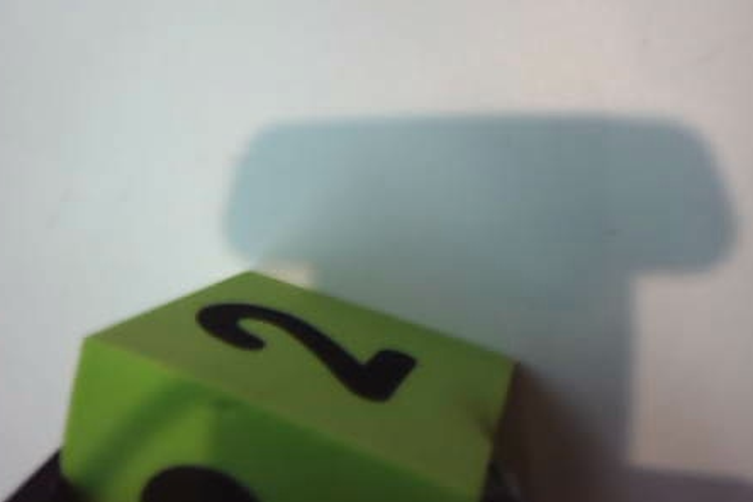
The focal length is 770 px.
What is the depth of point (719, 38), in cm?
11.6
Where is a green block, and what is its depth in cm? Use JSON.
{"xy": [265, 423], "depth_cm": 8.7}
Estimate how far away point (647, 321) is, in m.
0.120
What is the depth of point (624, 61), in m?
0.120
